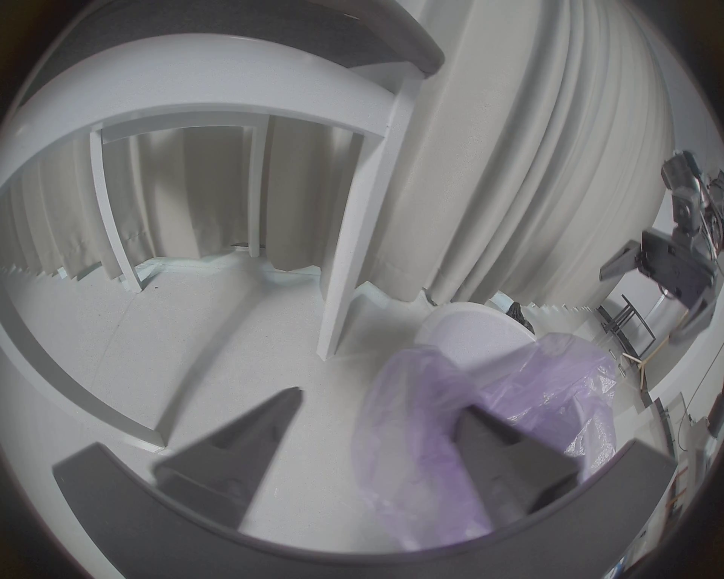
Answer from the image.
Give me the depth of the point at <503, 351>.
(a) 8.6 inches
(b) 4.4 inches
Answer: (a) 8.6 inches
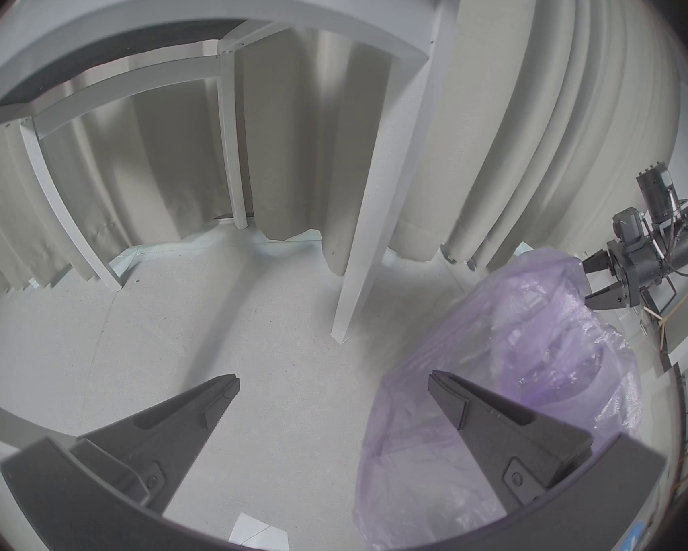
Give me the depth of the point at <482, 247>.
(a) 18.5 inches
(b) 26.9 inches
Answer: (a) 18.5 inches
